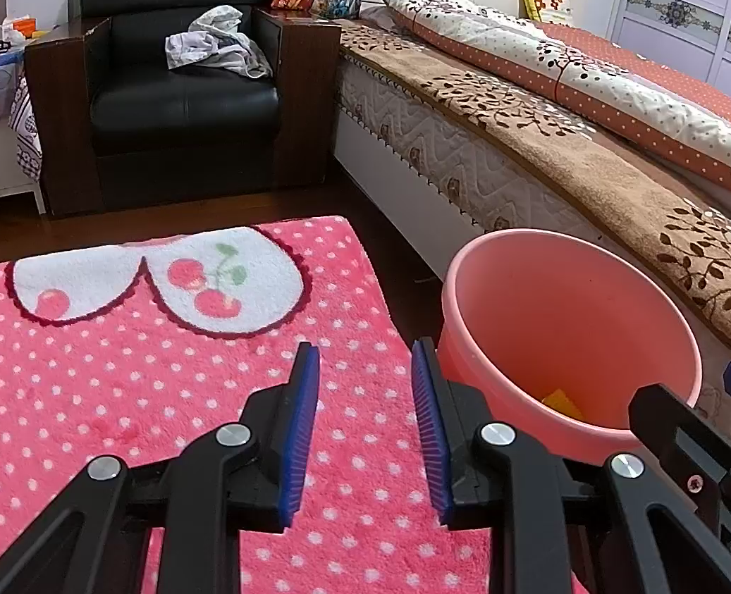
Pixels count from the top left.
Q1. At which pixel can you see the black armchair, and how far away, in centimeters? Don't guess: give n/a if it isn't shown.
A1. [186, 87], 102 centimeters

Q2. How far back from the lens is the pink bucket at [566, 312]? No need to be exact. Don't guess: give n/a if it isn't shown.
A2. Somewhere near 40 centimeters.

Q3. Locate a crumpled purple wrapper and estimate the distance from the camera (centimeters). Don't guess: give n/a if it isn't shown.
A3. n/a

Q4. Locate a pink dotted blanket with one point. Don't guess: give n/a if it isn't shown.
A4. [80, 377]

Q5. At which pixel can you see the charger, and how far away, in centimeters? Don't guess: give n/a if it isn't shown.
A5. n/a

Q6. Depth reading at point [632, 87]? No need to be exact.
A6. 66 centimeters, roughly.

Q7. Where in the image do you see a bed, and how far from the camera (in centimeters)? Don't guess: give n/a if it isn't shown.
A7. [608, 144], 67 centimeters

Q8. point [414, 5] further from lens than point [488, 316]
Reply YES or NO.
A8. YES

